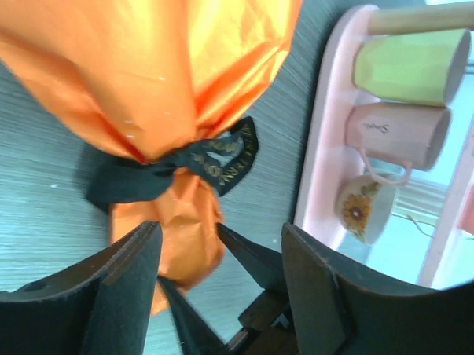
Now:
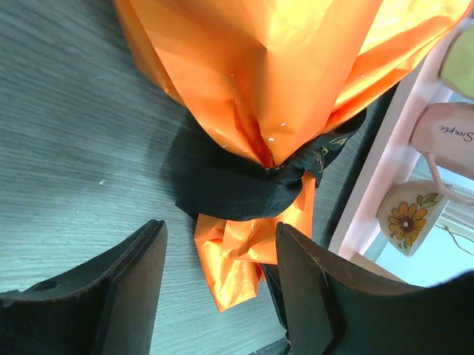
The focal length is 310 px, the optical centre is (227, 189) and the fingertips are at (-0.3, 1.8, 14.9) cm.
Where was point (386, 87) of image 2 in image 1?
[253, 98]
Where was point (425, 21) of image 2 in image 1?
[257, 46]
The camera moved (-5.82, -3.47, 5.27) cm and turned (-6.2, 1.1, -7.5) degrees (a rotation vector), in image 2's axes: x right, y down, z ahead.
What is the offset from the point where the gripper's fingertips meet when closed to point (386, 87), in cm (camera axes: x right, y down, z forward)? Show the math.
In image 1: (253, 98)
Lens distortion: small
With the camera's turn undone = (253, 98) rotated by (6.2, -1.1, 7.5) degrees = (262, 65)
Disparity in x = 262 - 386 = -124 px
Pixels from centre = 262 - 227 = 35 px
Depth = (focal length × move right - pixels from centre × move ahead) / disparity = (310 × (-5.82) - 35 × 5.27) / (-124) = (-1804.2 - 184.45) / (-124) = -1988.65 / (-124) = 16.0 cm
Right of the camera = (x - centre x) × depth / focal length = (386 - 227) × 16.0 / 310 = 8.2 cm
Down from the camera = (y - centre y) × depth / focal length = (87 - 189) × 16.0 / 310 = -5.3 cm
Offset = (right, down, depth) - fingertips = (8.2, -5.3, 16.0) - (-0.3, 1.8, 14.9) = (8.5, -7.1, 1.1) cm
Between the fingers? no
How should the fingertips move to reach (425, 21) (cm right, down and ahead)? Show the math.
In image 1: (257, 46)
Lens distortion: small
With the camera's turn undone = (257, 46) rotated by (6.2, -1.1, 7.5) degrees = (274, 9)
Disparity in x = 274 - 425 = -151 px
Pixels from centre = 274 - 227 = 47 px
Depth = (focal length × move right - pixels from centre × move ahead) / disparity = (310 × (-5.82) - 47 × 5.27) / (-151) = (-1804.2 - 247.69) / (-151) = -2051.89 / (-151) = 13.6 cm
Right of the camera ≈ 8.8 cm
Down from the camera ≈ -7.5 cm
Offset = (right, down, depth) - fingertips = (8.8, -7.5, 13.6) - (-0.3, 1.8, 14.9) = (9.1, -9.3, -1.3) cm
Between the fingers? no
